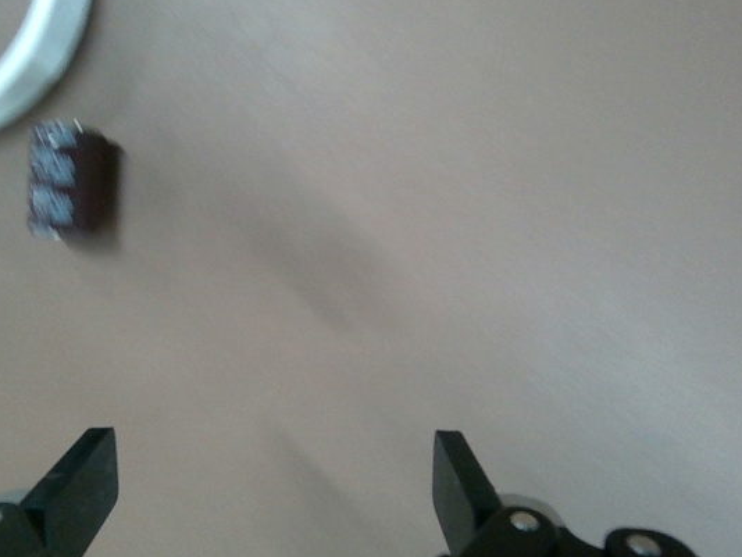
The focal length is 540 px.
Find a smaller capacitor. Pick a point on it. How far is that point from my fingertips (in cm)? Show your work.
Where the fingertips would meet: pixel (274, 459), depth ≈ 16.4 cm
Smaller capacitor: pixel (71, 156), depth ≈ 21.8 cm
Ahead = object depth − fingertip depth = 21.8 − 16.4 = 5.4 cm
Right of the fingertips ≈ -8.6 cm
Down from the fingertips ≈ -10.3 cm
Total distance = √(ahead² + right² + down²) = √(5.4² + (-8.6)² + (-10.3)²) = 14.5 cm
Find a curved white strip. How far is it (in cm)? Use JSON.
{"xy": [36, 56], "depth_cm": 22.8}
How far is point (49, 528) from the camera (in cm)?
11.2
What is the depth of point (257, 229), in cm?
23.7
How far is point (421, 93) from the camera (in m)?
0.221
